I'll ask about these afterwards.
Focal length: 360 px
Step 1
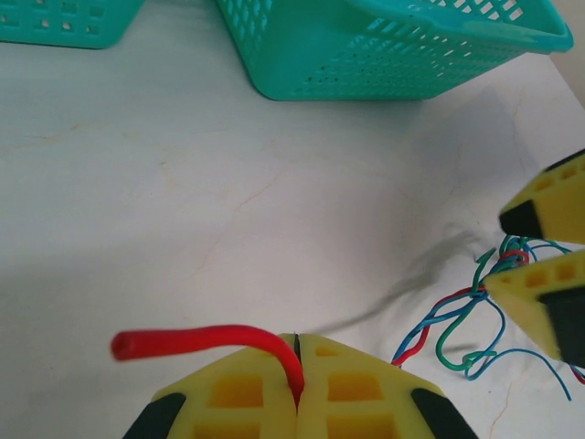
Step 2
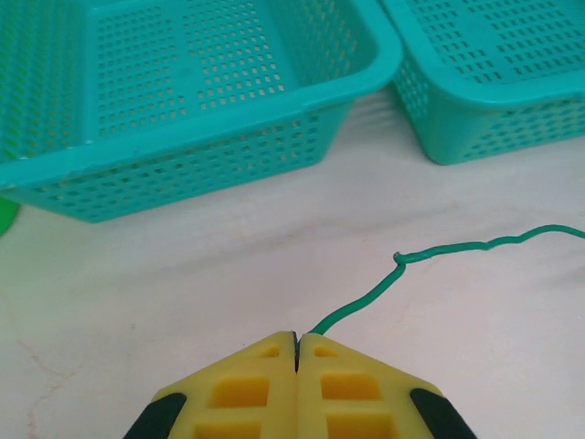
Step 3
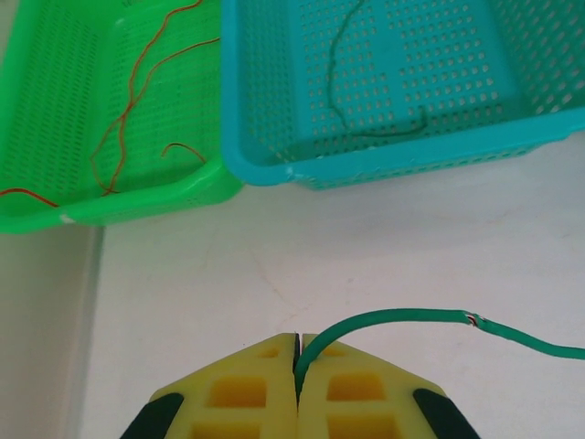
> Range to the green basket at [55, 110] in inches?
15.5 in
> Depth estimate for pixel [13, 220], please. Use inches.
11.7 in
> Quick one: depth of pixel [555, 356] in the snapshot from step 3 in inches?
9.6 in
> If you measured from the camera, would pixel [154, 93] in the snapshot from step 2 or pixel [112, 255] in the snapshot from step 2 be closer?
Pixel [112, 255] in the snapshot from step 2
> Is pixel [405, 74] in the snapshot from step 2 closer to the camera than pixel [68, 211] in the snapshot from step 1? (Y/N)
N
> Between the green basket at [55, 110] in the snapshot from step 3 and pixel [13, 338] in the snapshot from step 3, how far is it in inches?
9.4 in
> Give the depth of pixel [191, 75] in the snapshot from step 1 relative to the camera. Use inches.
8.4 in
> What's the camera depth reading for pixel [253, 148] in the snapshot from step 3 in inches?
10.0 in
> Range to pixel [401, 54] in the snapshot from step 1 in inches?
8.1 in
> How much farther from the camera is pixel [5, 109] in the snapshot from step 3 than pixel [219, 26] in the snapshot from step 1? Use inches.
4.0 in
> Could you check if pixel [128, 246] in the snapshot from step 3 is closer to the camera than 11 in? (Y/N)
N
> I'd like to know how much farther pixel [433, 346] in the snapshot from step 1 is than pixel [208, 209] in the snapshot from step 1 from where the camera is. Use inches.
1.4 in
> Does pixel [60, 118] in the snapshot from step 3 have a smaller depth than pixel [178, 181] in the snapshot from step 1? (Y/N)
N
